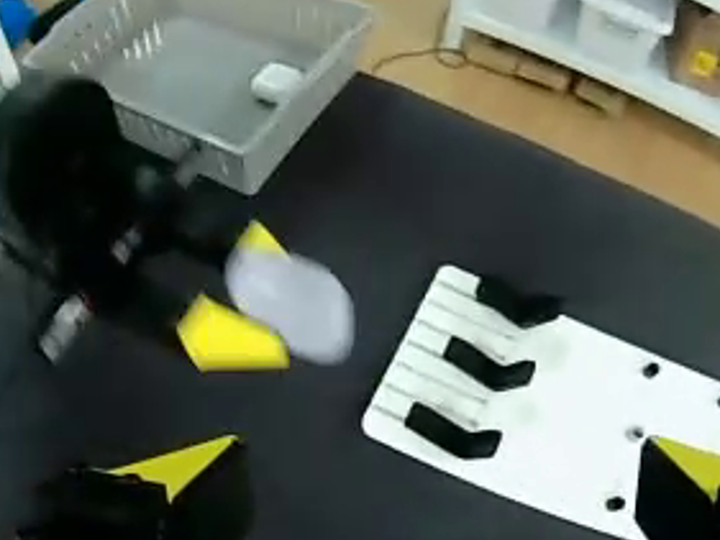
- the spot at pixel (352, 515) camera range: 35.8 centimeters
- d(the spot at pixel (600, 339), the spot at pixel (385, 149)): 27.4 centimeters
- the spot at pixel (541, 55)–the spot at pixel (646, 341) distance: 155.9 centimeters
